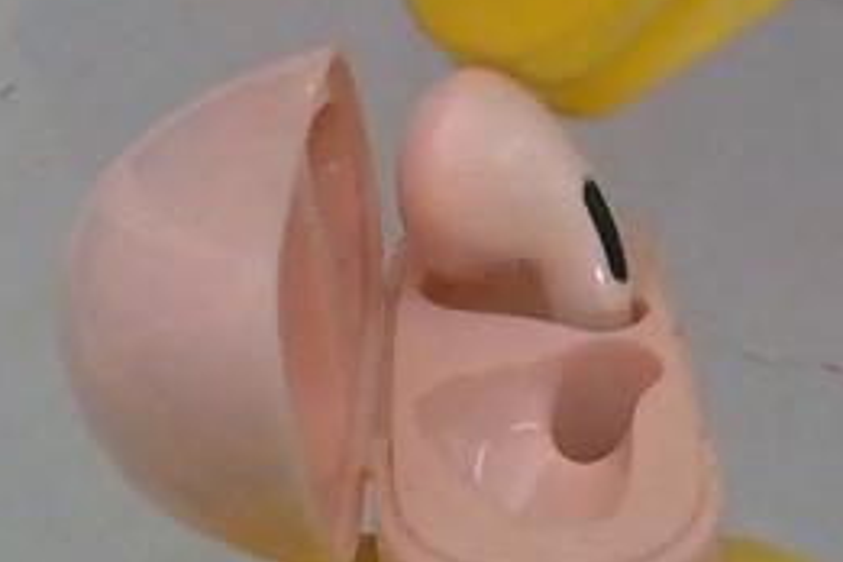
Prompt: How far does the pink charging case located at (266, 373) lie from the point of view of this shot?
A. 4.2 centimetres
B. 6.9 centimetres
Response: B

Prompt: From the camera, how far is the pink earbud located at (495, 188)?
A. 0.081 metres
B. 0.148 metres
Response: A

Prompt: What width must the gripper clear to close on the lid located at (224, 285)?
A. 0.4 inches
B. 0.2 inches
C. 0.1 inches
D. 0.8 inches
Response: D

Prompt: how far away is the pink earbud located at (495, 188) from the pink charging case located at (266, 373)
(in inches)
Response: 0.8 inches

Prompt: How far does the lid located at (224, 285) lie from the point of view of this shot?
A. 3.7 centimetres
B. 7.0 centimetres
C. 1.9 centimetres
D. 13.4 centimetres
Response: B

